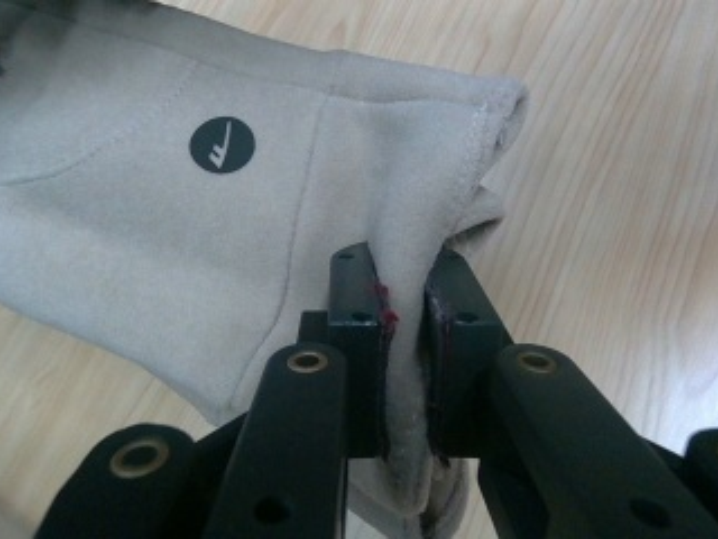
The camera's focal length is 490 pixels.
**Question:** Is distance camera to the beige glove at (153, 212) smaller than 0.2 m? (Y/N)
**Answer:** Y

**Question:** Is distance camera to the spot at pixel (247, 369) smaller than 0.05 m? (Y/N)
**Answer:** N

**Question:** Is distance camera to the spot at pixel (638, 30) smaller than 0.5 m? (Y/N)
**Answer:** Y

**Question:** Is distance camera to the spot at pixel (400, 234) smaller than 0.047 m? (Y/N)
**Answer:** N

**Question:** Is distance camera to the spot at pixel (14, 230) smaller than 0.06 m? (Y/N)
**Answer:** N

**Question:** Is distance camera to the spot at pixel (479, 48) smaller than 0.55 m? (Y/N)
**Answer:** Y

